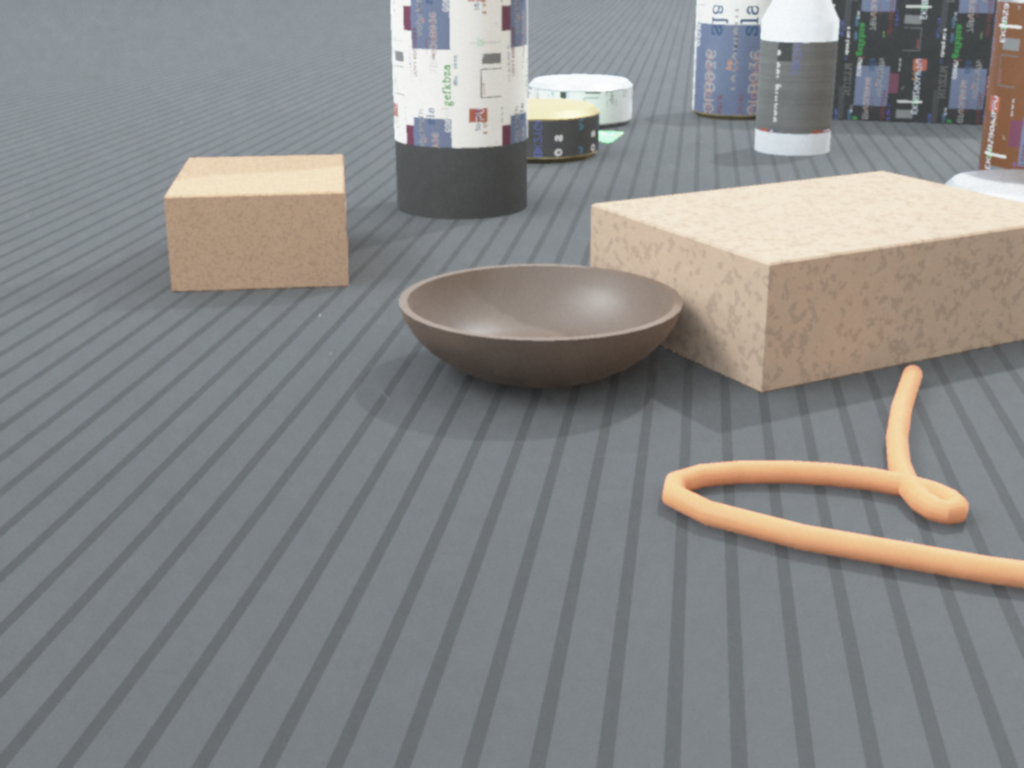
How far is the bowl @ 540,315 from me, looking through this camera?

roughly 0.525 metres

Could you estimate how far the box @ 824,273 is from the camera?

roughly 0.462 metres

Please compute the straight-line distance between the bowl @ 540,315 and point 278,158.

roughly 0.214 metres

If I'm looking through this camera, how far away is point 880,99?

roughly 1.095 metres

closer one? point 472,434 / point 962,581

point 962,581

Point 899,467 and point 278,158: which of them is farther from the lens?

point 278,158

